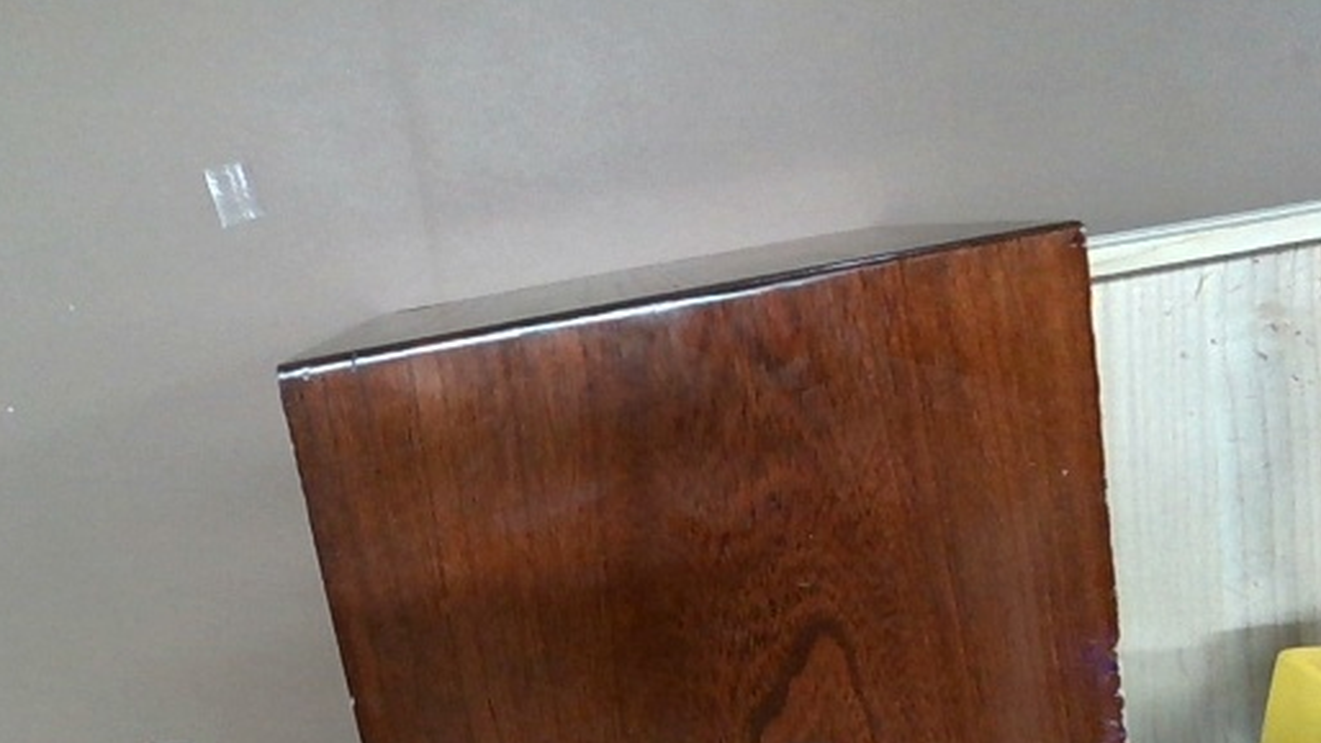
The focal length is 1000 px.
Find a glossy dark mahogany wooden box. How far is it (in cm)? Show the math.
Pixel: (666, 525)
Edge pixels: (356, 703), (1108, 568)
Apparent size = √((1108 − 356)² + (703 − 568)²) = 764 px
Physical size ≈ 25.2 cm
Distance = focal length × physical size / apparent size = 1000 × 25.2 / 764 = 33.0 cm
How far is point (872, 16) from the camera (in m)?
0.495
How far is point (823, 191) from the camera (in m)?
0.509
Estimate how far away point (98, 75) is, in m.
0.492
